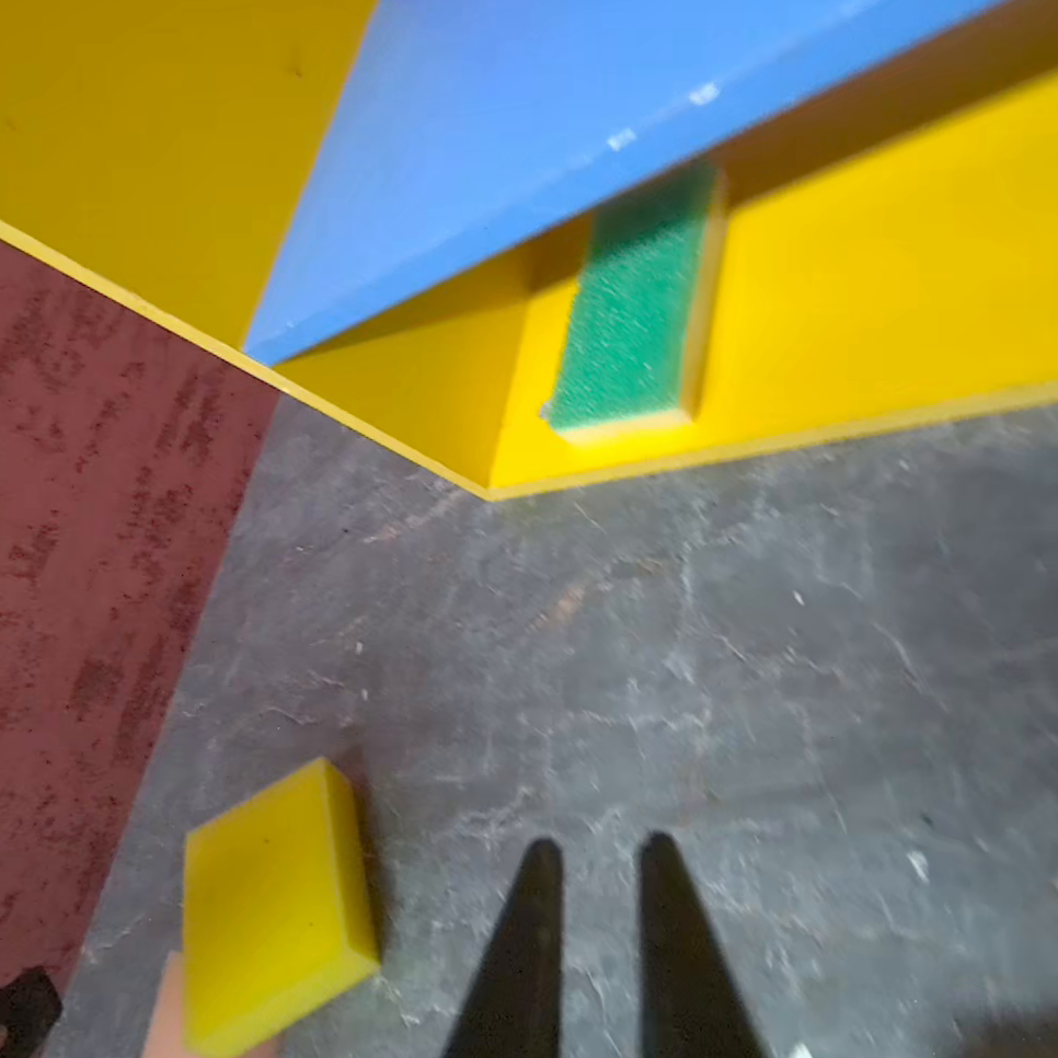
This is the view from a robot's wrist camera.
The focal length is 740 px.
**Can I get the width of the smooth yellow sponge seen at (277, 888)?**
8.1 centimeters

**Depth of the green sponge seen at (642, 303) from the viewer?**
31.2 centimeters

